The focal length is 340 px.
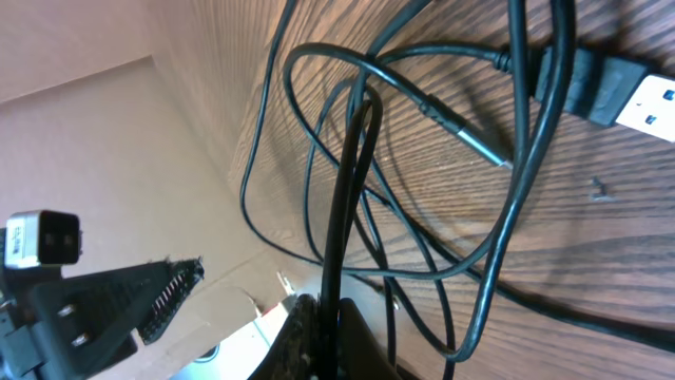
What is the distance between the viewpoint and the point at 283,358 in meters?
0.06

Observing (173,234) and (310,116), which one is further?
(173,234)

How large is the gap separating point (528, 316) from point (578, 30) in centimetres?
13.6

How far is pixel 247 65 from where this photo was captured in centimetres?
31.8

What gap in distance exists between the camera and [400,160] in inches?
7.53

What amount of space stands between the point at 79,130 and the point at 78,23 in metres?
0.32

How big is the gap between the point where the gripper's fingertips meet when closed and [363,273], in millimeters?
238

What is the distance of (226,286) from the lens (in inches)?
37.62

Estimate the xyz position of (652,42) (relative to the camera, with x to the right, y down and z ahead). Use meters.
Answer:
(0.075, -0.034, 0.080)

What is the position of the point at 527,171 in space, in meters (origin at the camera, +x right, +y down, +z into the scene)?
(0.057, -0.005, 0.101)

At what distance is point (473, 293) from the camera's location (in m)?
0.20

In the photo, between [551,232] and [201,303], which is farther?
[201,303]

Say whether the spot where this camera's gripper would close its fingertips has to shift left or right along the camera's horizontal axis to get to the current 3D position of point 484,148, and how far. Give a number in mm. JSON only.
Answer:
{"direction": "right", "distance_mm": 56}

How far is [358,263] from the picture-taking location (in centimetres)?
35.6

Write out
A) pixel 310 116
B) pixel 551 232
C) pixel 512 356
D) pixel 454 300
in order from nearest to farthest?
pixel 551 232
pixel 512 356
pixel 454 300
pixel 310 116

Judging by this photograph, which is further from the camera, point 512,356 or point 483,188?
point 512,356

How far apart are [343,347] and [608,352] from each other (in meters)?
0.14

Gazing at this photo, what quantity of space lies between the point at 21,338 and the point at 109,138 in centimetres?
83.1

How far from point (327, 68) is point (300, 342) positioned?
0.558ft

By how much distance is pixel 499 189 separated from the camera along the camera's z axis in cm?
14.3

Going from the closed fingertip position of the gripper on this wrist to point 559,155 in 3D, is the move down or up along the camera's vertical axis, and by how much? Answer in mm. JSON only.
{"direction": "up", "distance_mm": 46}

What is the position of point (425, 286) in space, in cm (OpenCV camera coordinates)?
(6.6, 7.2, 24.9)

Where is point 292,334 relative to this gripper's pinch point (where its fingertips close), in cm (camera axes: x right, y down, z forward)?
(-0.8, -0.5, -2.5)

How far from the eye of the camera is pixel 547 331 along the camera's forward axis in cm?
16.3

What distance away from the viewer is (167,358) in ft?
2.88

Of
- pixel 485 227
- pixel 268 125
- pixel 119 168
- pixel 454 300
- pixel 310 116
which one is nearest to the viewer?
pixel 485 227

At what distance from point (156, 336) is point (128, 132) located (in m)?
0.80
